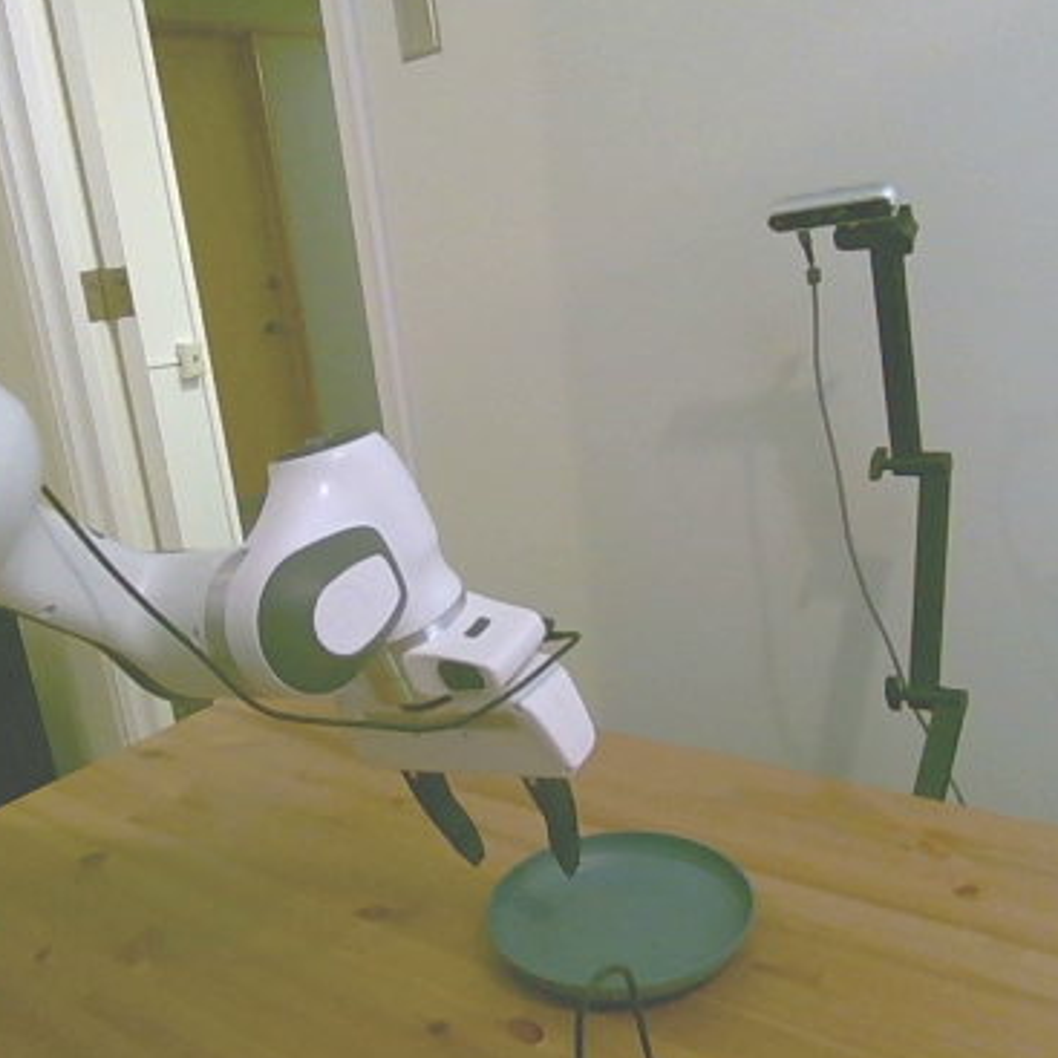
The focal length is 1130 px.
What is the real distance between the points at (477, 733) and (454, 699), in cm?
3.8
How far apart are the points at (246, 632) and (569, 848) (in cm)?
30.0
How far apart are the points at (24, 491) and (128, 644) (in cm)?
19.6
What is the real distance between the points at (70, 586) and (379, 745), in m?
0.270
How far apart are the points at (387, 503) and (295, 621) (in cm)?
10.9
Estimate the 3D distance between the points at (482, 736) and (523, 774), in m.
0.039
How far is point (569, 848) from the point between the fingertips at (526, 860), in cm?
5.4
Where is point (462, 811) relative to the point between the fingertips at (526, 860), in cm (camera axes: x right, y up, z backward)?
-4.7, 3.3, -1.2
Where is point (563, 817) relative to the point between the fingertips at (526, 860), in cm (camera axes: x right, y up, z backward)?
2.3, 4.4, 5.1
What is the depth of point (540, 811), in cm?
77.8
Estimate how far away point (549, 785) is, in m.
0.766
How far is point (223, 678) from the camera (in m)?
0.669
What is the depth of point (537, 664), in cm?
72.9
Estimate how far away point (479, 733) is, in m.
0.758
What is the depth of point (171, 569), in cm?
70.8
